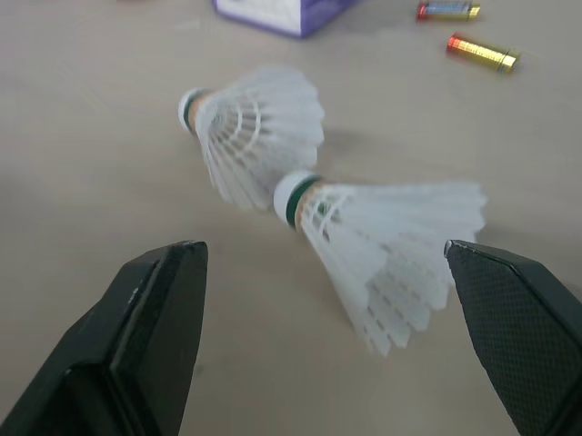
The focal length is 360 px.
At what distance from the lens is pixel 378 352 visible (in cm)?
12.5

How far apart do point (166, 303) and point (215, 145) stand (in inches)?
5.53

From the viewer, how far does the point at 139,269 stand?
72 millimetres

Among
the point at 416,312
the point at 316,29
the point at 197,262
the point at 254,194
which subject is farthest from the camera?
the point at 316,29

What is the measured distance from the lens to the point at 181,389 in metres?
0.07

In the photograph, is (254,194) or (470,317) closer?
(470,317)

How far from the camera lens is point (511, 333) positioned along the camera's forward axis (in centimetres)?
7.2

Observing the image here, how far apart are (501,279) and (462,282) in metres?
0.02

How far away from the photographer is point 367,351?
0.413 feet

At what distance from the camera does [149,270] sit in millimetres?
72

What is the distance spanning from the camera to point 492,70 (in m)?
0.26

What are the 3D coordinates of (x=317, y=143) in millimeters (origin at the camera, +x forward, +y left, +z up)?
(205, -15, 43)

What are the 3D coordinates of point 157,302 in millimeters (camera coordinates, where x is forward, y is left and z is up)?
(65, 24, -15)

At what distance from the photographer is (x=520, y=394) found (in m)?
0.07

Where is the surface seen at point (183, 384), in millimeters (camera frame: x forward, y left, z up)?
(73, 22, -35)

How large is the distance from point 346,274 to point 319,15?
0.24 m

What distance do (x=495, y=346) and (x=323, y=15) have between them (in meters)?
0.28

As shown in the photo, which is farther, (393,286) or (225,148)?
(225,148)

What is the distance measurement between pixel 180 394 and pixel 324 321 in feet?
0.24

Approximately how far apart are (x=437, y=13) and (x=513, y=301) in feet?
1.04

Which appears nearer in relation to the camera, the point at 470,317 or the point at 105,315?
the point at 105,315

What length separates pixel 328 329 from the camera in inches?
5.26

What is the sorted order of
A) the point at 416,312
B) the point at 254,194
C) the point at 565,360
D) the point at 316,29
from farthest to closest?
1. the point at 316,29
2. the point at 254,194
3. the point at 416,312
4. the point at 565,360
